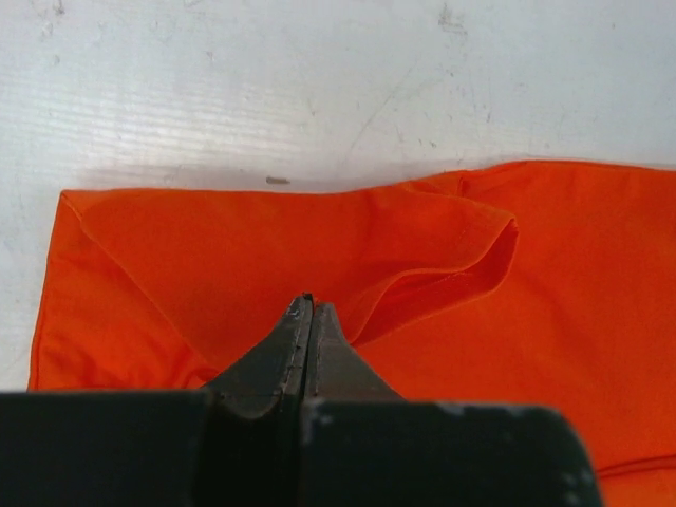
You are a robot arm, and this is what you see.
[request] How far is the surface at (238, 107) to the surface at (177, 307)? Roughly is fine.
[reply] The surface at (238, 107) and the surface at (177, 307) are 105 mm apart.
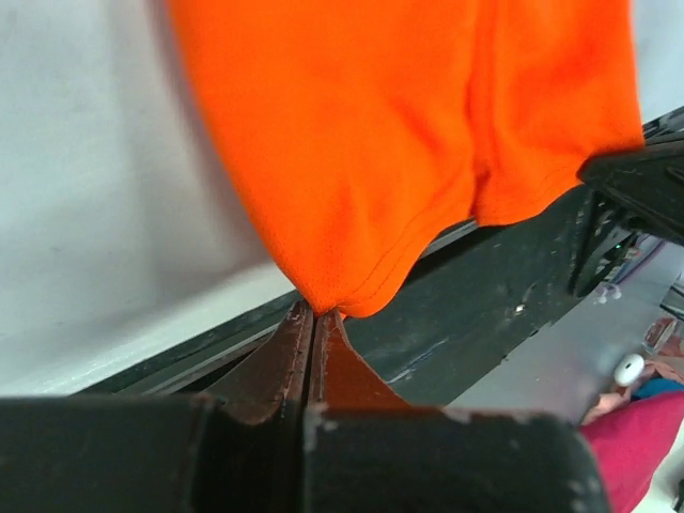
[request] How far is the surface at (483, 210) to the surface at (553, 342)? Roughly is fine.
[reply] The surface at (483, 210) and the surface at (553, 342) are 262 mm apart.
